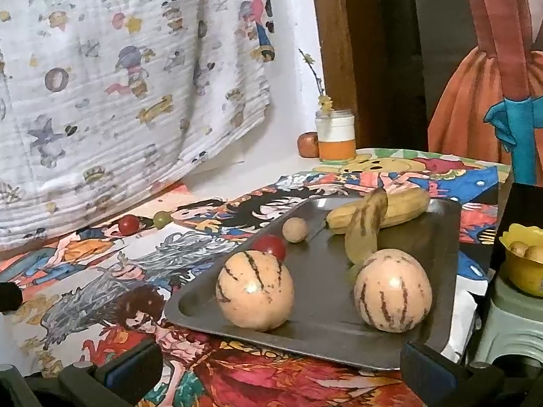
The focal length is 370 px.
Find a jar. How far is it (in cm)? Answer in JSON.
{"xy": [332, 125], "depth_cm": 70.2}
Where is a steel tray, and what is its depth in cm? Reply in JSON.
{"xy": [324, 327], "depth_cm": 24.2}
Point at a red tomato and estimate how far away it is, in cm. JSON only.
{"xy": [128, 223], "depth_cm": 46.5}
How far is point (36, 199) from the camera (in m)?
0.410
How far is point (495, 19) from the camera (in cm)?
63.8
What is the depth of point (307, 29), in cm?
74.8
